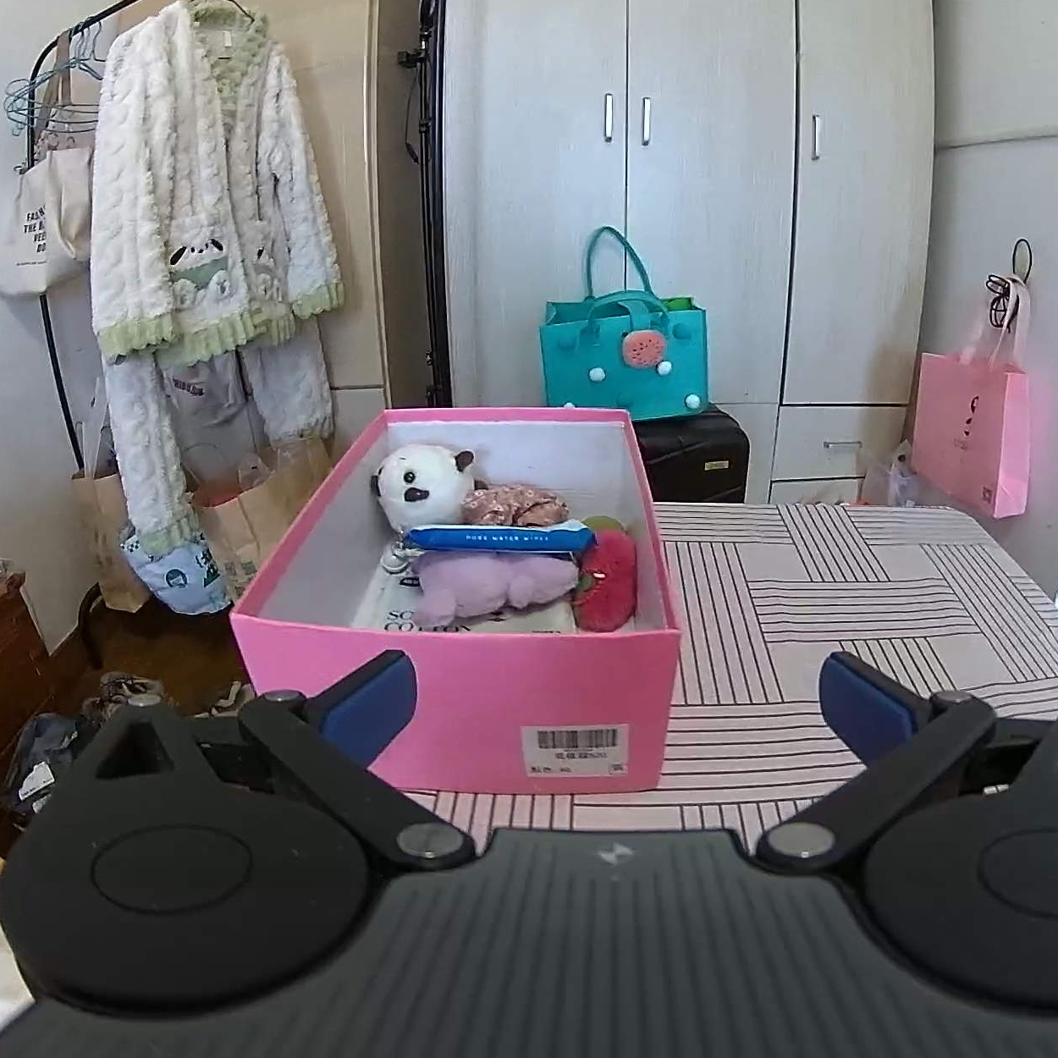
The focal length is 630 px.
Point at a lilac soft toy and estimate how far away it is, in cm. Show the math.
Pixel: (469, 581)
Edges: (423, 590), (576, 582)
Span in the image = √((576 - 423)² + (590 - 582)²) = 153 px
True span ≈ 9.7 cm
Distance from the camera = focal length × true span / span in the image = 630 × 9.7 / 153 = 39.9 cm
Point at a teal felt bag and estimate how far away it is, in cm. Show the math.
Pixel: (629, 349)
Edges: (541, 326), (705, 320)
Span in the image = √((705 - 541)² + (326 - 320)²) = 164 px
True span ≈ 28.8 cm
Distance from the camera = focal length × true span / span in the image = 630 × 28.8 / 164 = 110.6 cm
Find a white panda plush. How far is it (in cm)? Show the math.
Pixel: (421, 482)
Edges: (376, 496), (474, 475)
Span in the image = √((474 - 376)² + (496 - 475)²) = 100 px
True span ≈ 7.7 cm
Distance from the camera = focal length × true span / span in the image = 630 × 7.7 / 100 = 48.5 cm
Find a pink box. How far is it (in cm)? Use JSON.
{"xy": [487, 689], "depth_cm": 25.9}
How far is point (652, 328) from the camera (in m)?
1.058
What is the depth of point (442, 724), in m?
0.269
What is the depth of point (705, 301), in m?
1.224
